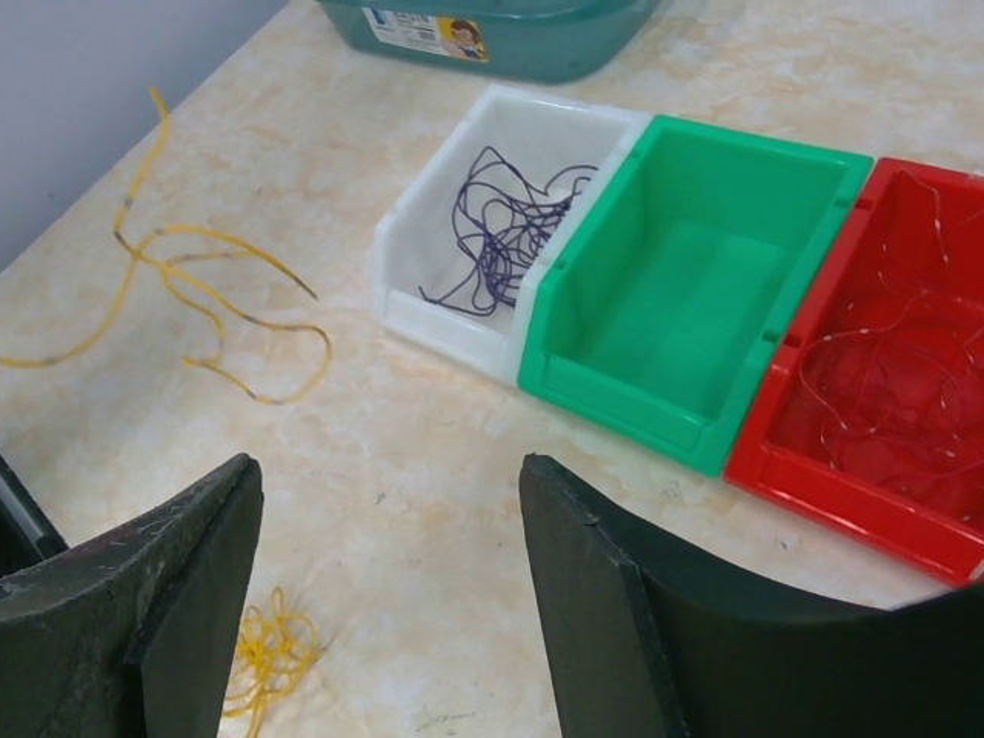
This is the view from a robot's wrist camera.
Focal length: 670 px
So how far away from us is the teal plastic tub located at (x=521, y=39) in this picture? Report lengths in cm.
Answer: 52.3 cm
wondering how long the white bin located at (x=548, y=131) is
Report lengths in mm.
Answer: 184 mm
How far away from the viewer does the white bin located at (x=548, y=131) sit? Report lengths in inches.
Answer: 17.6 in
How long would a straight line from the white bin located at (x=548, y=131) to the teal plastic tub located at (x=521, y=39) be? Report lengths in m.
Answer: 0.126 m
